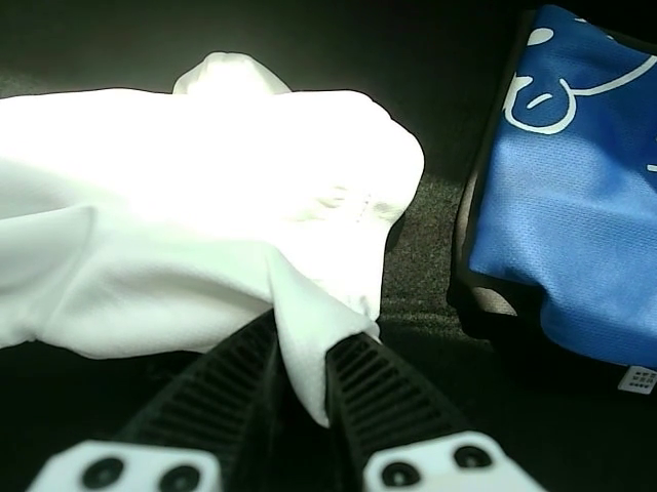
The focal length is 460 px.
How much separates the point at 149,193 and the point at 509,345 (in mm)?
179

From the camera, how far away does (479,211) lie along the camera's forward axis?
0.201 m

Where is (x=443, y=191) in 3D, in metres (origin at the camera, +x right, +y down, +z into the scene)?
(0.060, -0.024, 0.232)

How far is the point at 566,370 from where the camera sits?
0.755 feet

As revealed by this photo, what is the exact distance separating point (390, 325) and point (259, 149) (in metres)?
0.107

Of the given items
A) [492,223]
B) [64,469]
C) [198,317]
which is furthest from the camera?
[492,223]

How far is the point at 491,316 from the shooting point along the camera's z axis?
20.7cm

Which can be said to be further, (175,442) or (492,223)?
(492,223)

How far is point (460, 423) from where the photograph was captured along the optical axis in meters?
0.087

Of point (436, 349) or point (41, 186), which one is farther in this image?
point (436, 349)

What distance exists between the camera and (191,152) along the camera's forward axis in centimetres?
17.3

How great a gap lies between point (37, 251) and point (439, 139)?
17.9 cm

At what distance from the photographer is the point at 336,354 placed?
111 mm

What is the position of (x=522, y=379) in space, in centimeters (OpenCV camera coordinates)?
(9.7, 6.9, 23.0)

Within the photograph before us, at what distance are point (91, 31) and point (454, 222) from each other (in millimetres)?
198

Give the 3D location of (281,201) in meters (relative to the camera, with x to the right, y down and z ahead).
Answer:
(-0.015, -0.014, 0.171)

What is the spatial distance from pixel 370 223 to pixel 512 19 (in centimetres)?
14.5

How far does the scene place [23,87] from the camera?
0.221 metres

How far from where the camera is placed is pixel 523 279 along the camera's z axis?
0.590 feet

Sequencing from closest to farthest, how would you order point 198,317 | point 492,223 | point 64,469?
1. point 64,469
2. point 198,317
3. point 492,223

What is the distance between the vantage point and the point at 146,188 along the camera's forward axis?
0.165 metres

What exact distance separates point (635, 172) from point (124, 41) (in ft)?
0.770
